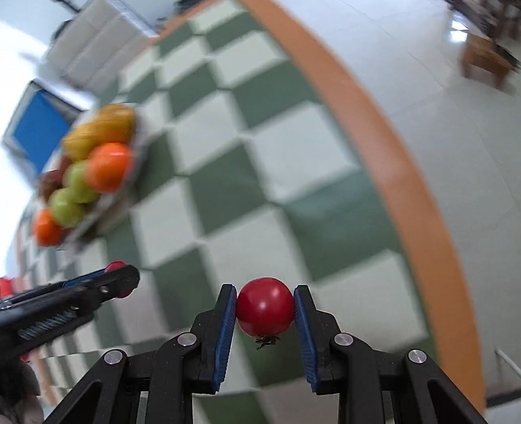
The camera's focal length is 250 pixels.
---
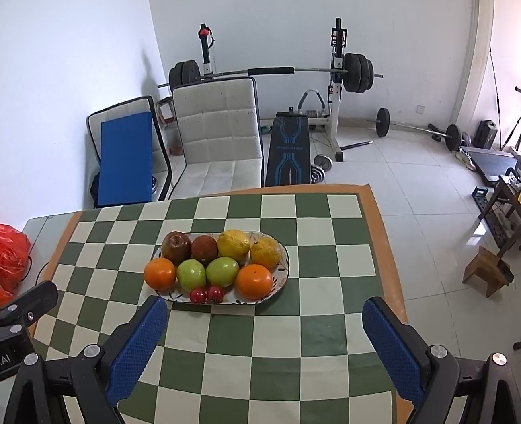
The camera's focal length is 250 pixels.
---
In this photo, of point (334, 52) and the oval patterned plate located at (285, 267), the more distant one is point (334, 52).
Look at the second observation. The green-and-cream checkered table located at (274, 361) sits 0.35 metres from the camera.
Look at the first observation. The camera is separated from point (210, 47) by 0.29 metres.
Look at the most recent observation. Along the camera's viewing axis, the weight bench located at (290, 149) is 1.71 metres out.
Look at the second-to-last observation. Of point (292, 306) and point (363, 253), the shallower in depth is point (292, 306).
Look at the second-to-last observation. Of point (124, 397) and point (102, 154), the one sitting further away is point (102, 154).
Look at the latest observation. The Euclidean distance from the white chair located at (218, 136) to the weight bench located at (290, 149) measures 0.70 metres.
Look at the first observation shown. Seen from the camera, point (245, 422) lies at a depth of 0.18 metres.
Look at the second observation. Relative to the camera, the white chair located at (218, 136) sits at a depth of 1.16 metres.
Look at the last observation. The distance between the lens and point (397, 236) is 1.35 metres.
